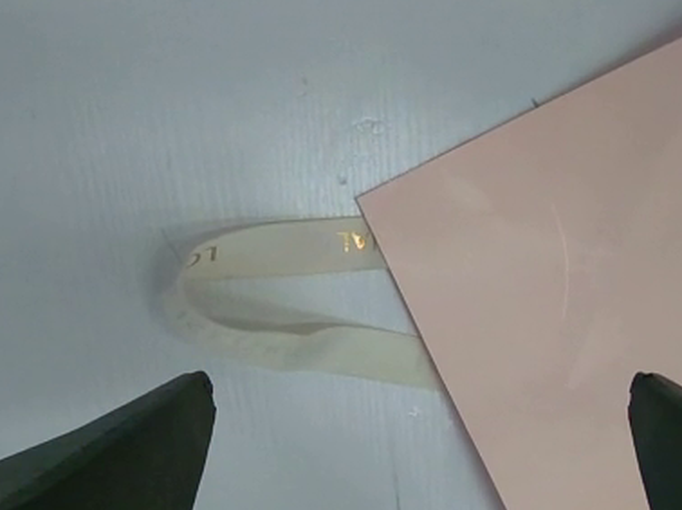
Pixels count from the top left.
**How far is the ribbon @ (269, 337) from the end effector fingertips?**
17.8 centimeters

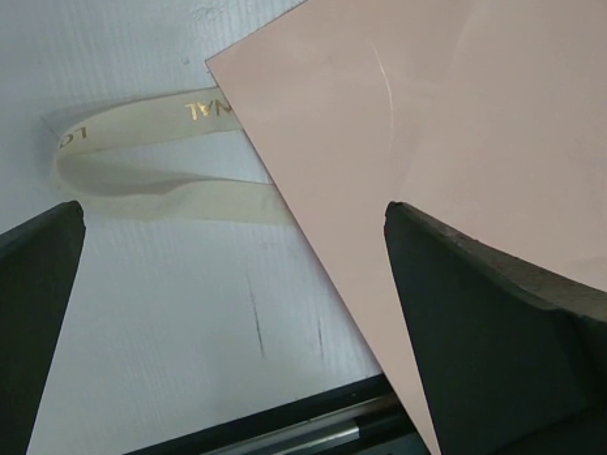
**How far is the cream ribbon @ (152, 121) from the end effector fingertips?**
14.0 centimeters

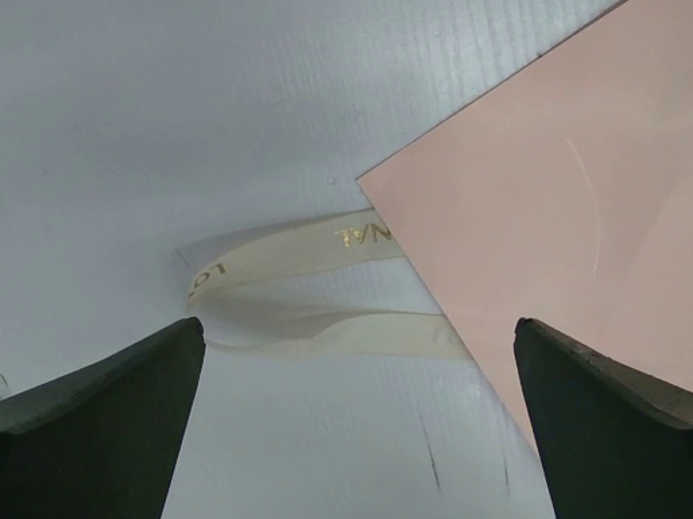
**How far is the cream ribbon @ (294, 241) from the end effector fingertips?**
10.7 centimeters

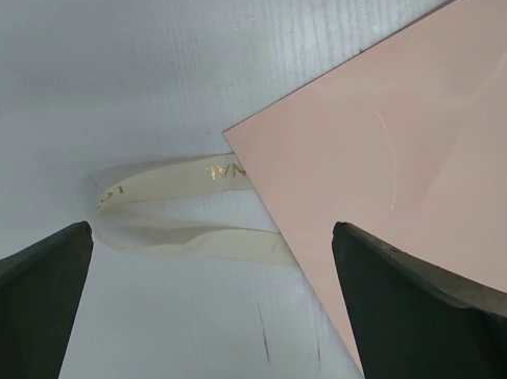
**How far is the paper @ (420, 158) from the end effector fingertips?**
18.1 centimeters

